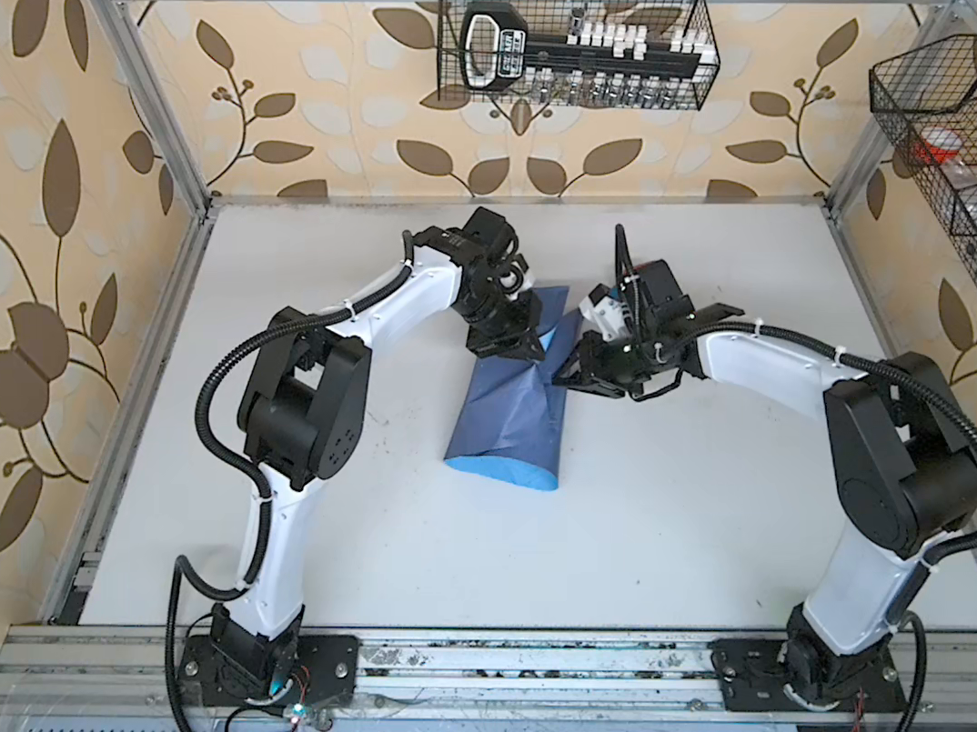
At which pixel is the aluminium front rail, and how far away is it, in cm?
(39, 674), 76.4 cm
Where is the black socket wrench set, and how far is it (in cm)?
(596, 64), 84.7 cm
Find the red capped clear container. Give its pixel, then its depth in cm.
(939, 144), 82.0 cm
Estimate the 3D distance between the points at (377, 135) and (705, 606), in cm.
85.2
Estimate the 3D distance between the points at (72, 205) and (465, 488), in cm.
65.0
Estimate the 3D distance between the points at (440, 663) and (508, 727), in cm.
9.7
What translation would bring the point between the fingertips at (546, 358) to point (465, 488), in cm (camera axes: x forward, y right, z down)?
-3.3, -11.0, 16.7
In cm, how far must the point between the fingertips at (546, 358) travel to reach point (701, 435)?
23.6
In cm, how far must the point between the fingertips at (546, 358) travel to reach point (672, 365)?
23.8
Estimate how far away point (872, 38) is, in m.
1.009
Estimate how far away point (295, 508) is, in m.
0.583
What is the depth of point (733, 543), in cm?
85.0
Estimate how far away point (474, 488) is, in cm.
88.2
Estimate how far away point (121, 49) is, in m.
0.990
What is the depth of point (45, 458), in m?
0.843
